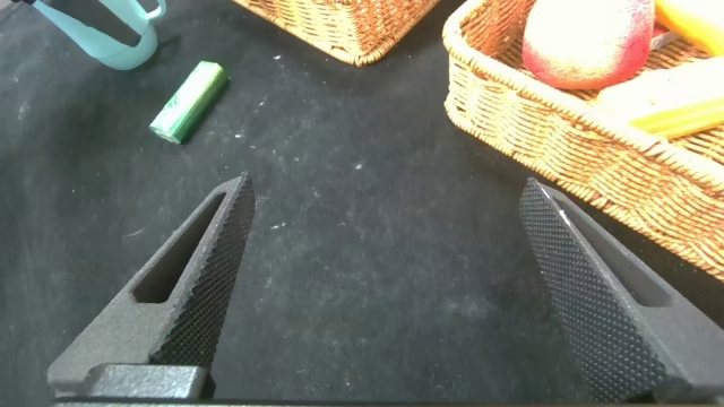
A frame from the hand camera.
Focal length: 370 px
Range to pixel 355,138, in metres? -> Depth: 0.289 m.
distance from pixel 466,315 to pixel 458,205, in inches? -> Roughly 2.8 in in a straight line.
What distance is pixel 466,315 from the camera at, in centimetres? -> The camera is 21.2 cm from pixel 466,315.
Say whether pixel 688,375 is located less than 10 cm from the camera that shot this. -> Yep
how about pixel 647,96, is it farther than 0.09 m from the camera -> Yep
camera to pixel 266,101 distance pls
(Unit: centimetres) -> It's 33.0 cm away.
